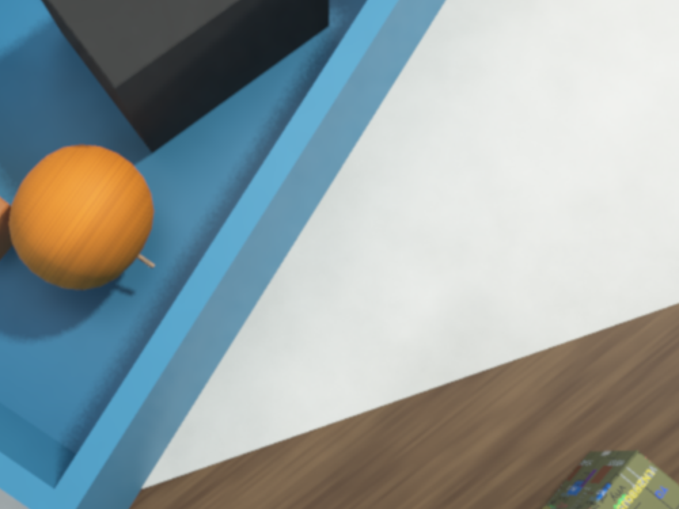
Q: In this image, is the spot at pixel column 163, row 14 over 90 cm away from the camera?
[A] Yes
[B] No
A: [B] No
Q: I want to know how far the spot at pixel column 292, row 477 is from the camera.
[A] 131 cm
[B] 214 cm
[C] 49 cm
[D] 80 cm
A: [C] 49 cm
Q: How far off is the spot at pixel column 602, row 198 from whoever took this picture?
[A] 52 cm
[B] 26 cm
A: [A] 52 cm
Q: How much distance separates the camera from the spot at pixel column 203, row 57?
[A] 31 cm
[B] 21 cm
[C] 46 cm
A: [C] 46 cm
